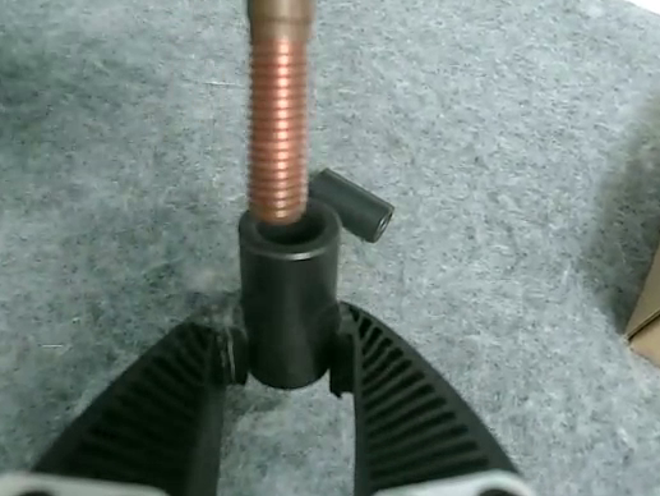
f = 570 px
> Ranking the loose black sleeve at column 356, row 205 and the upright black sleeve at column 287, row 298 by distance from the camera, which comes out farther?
The loose black sleeve.
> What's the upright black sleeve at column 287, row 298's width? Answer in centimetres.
1.8 centimetres.
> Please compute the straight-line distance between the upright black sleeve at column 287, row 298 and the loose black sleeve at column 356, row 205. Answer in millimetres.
134 millimetres.
